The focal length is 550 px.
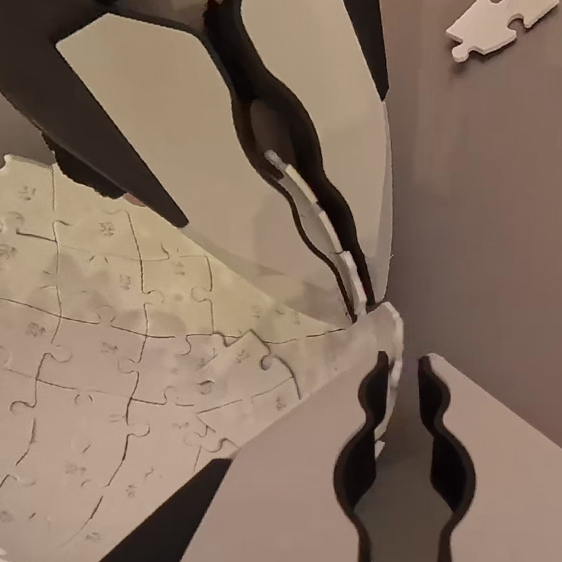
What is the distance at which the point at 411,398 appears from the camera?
0.18m

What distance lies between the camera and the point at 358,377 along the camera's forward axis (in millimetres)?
116

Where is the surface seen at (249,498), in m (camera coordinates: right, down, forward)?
(-0.005, 0.035, 0.084)

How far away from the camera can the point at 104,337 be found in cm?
20.7

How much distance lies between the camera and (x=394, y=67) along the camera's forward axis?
0.22m

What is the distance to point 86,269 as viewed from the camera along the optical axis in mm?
209

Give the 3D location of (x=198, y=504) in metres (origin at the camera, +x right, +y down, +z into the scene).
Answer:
(-0.013, 0.035, 0.085)

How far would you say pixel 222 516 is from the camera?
0.08 meters

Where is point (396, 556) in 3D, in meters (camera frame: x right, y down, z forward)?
(0.038, 0.093, 0.166)

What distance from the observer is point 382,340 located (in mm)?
155

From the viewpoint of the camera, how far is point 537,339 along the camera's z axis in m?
0.16

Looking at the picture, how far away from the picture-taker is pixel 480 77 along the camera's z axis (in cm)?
19.9
